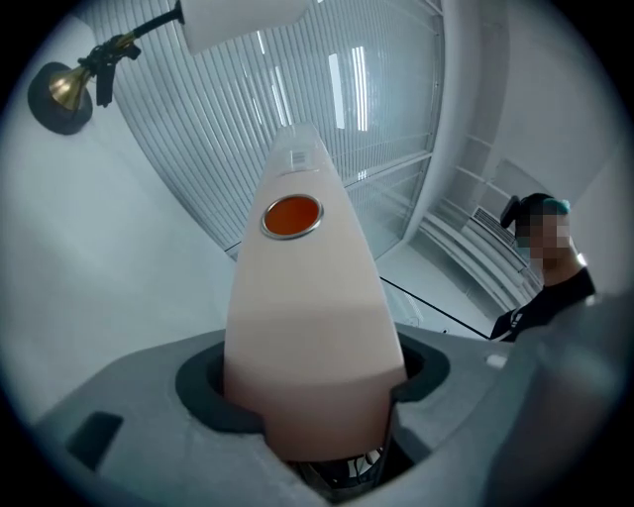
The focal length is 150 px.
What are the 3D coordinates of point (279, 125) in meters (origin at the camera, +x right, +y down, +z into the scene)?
(-0.123, -0.404, 0.392)

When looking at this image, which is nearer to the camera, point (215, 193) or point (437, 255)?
point (215, 193)

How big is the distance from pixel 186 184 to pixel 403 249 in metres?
2.305

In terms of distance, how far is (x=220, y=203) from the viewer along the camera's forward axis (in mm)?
454

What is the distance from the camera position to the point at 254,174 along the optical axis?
1.514 feet

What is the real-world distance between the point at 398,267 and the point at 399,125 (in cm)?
158.7

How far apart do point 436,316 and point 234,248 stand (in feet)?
4.928

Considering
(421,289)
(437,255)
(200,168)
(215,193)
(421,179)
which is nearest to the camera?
(200,168)

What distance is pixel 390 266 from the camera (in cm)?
178.8

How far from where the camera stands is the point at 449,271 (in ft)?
5.581

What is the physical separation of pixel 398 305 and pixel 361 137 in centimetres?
123.7

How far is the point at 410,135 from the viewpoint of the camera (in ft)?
2.367

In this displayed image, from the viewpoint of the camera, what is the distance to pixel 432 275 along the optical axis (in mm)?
1695

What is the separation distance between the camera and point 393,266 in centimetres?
178.9

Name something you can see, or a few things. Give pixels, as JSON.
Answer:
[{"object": "person", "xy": [551, 277]}, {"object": "metal ring", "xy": [292, 216]}, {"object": "board", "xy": [306, 317]}]

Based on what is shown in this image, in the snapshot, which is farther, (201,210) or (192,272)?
(201,210)

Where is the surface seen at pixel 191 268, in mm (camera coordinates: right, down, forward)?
(-305, 45, 297)

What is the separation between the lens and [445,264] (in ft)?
5.814
